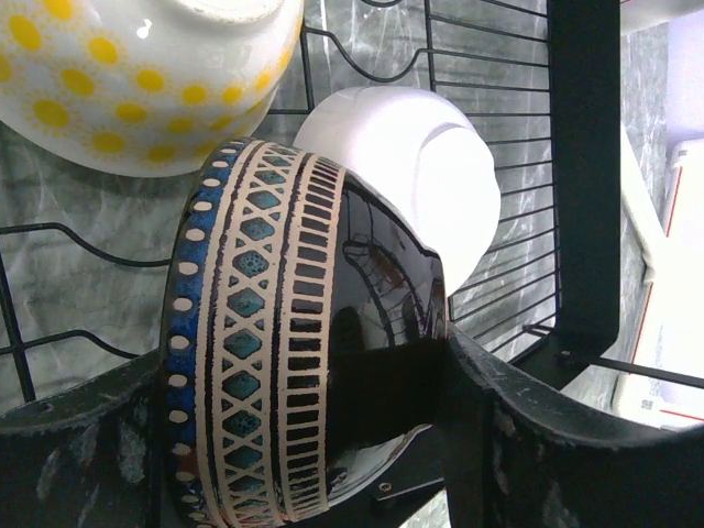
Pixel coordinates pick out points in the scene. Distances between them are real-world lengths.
Question: how far between pixel column 314, row 271 and pixel column 211, row 138
No need to be exact. Tell me briefly.
Answer: Around 8cm, point to point.

Question: What is the depth value of pixel column 538, row 413? No need to be exact. Tell me briefly.
Answer: Depth: 7cm.

Question: Nearer to camera: pixel column 53, row 306, or pixel column 314, row 271? Answer in a sentence.
Answer: The closer one is pixel column 314, row 271.

Question: Along the viewing direction, how far away is pixel column 211, row 138? No need to be exact. Answer in a sentence.
Answer: It's about 16cm away.

Question: Could you figure out which of pixel column 33, row 215 and pixel column 466, row 45 is farther away? Answer in a sentence.
Answer: Pixel column 466, row 45 is the more distant one.

Question: What's the distance from my viewpoint to pixel column 113, row 304? No need to be exact. Tell me briefly.
Answer: Looks like 18cm.

Question: how far between pixel column 538, row 413 and pixel column 113, row 304
No need to be exact. Tell me briefly.
Answer: Somewhere around 16cm.

